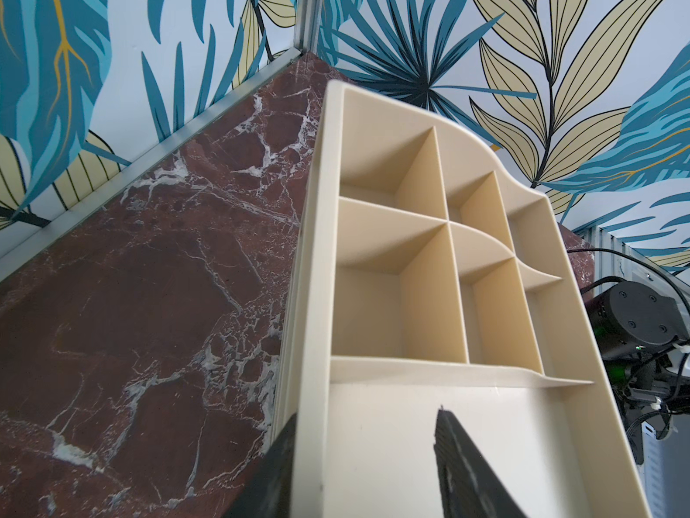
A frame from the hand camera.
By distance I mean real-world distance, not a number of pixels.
Can you measure the point at (194, 398) to the point at (447, 368)?
approximately 28.8 centimeters
The point at (447, 368) is how far from the camera?
approximately 12.8 centimeters
Give me the depth of the point at (131, 480).
approximately 28.2 centimeters
Does the camera see the point at (405, 112) at a greater distance than the point at (275, 267)? True or false?
false
The point at (121, 384) — depth?
approximately 30.9 centimeters
The point at (131, 480) to the point at (405, 112), how far?
approximately 36.6 centimeters
